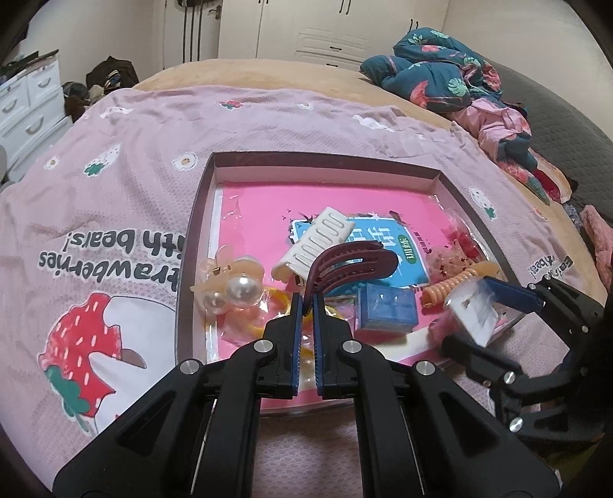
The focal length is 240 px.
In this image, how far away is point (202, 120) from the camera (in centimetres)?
32.4

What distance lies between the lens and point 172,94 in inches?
16.31

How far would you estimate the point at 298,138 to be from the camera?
12.97 inches

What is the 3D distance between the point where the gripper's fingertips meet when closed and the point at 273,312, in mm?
29

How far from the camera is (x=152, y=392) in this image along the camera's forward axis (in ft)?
0.166

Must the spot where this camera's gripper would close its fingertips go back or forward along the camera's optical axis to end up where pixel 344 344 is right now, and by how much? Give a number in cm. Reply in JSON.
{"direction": "back", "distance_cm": 5.1}

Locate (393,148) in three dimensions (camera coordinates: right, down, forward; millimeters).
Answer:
(154, -169, 373)

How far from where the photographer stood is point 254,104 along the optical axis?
40.5cm

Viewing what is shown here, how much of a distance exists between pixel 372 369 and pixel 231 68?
46.20 inches

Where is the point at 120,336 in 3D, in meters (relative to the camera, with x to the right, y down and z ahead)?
(-0.134, 0.067, 0.121)

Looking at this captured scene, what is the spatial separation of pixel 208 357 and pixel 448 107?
1.200 meters

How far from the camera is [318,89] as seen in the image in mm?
645

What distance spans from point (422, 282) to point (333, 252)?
11.3cm

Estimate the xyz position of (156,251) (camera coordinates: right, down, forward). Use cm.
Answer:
(-12.6, 0.6, 17.1)

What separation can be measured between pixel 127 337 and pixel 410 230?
0.283 meters

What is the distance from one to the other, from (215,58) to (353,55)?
1608 millimetres

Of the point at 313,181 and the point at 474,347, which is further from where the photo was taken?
the point at 313,181

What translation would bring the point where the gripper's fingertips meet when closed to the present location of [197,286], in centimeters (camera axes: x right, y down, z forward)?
(-7.0, -0.7, 0.9)

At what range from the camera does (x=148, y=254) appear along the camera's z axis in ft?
0.550

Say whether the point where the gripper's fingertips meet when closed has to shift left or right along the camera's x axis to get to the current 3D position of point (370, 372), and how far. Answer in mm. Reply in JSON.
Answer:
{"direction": "right", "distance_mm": 20}

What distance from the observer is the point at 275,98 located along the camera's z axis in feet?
1.422

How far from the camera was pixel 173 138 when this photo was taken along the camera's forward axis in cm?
28.2

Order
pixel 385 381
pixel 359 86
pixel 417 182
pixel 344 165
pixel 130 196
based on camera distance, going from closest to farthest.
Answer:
pixel 385 381 → pixel 130 196 → pixel 344 165 → pixel 417 182 → pixel 359 86

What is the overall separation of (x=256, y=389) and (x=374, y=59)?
1455mm

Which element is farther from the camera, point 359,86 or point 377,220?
point 359,86

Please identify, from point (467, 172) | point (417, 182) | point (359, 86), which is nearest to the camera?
point (417, 182)

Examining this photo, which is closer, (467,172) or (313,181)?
(313,181)
